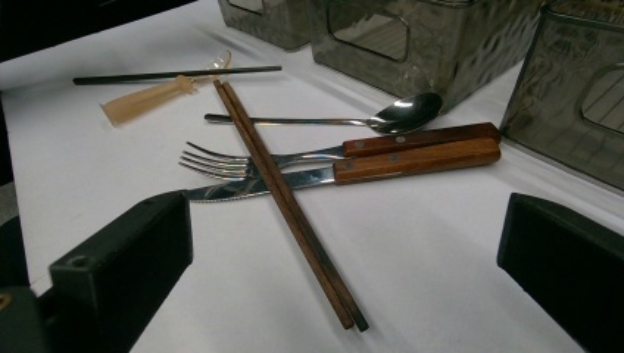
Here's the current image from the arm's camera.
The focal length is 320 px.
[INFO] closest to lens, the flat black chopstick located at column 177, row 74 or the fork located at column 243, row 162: fork
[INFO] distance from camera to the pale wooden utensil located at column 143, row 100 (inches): 11.1
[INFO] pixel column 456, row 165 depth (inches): 7.3
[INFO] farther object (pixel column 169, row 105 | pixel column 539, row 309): pixel column 169, row 105
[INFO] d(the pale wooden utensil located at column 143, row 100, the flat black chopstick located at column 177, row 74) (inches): 2.2
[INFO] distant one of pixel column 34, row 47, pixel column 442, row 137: pixel column 34, row 47
